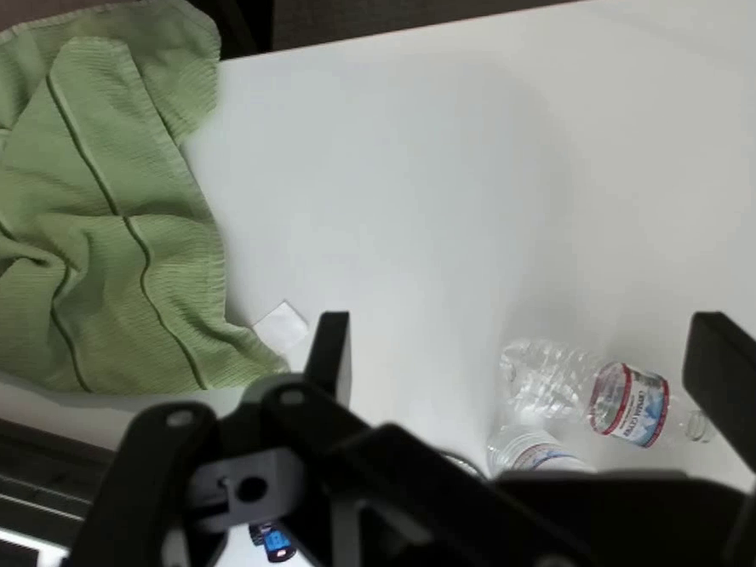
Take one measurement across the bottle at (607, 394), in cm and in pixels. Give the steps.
Real size ≈ 6.3 cm
Edge pixels: (599, 433), (615, 363)
Size in pixels = √((615 − 599)² + (433 − 363)²) = 72 px
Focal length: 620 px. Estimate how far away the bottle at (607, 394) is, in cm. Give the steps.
Distance = focal length × real size / size in pixels = 620 × 6.3 / 72 = 54.2 cm
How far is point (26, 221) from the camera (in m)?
0.518
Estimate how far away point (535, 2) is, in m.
1.425
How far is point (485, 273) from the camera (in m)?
0.582
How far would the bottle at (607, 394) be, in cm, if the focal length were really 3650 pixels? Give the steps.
Distance = focal length × real size / size in pixels = 3650 × 6.3 / 72 = 319.4 cm
